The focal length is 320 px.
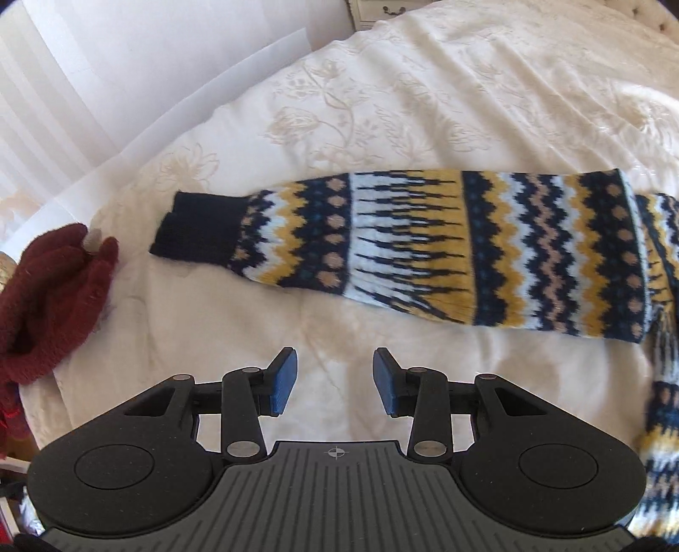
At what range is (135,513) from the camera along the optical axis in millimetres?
36

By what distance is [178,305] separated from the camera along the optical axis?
19.0 cm

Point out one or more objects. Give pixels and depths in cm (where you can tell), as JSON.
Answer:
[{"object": "dark red knitted garment", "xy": [46, 297]}, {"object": "navy cuff", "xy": [200, 231], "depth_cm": 21.3}]

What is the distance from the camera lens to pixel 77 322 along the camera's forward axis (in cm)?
15.5

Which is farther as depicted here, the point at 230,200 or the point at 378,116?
the point at 378,116

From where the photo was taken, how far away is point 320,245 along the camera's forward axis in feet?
0.691

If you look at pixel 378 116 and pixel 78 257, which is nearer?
pixel 78 257

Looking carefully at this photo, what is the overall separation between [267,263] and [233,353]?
0.207 ft

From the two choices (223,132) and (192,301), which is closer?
(192,301)

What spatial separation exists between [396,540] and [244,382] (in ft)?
0.217

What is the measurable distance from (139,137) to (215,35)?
44.4 cm

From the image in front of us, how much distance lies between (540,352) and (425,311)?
0.282 ft

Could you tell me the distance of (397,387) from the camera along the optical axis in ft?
0.321

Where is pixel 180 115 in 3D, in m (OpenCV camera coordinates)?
(-0.521, -0.561, 0.857)

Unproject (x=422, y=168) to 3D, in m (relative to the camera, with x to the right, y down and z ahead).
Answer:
(0.070, -0.093, 0.238)

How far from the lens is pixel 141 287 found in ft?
0.647

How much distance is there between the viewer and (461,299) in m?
0.195

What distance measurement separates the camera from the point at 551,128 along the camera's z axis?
0.267 meters
